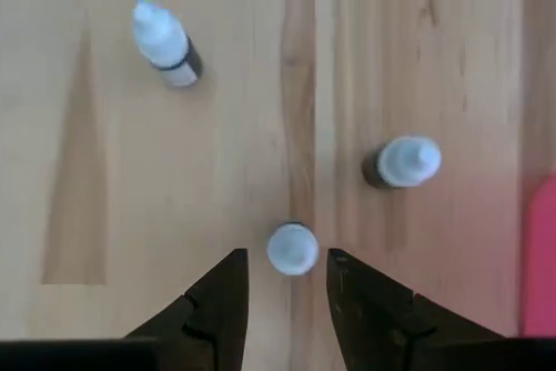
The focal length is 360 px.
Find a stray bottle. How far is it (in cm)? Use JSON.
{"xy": [404, 162], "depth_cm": 11.8}
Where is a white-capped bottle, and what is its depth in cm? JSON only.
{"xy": [165, 46], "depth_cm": 12.6}
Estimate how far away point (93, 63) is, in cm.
16.5
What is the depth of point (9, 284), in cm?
17.2
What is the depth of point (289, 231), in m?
0.13
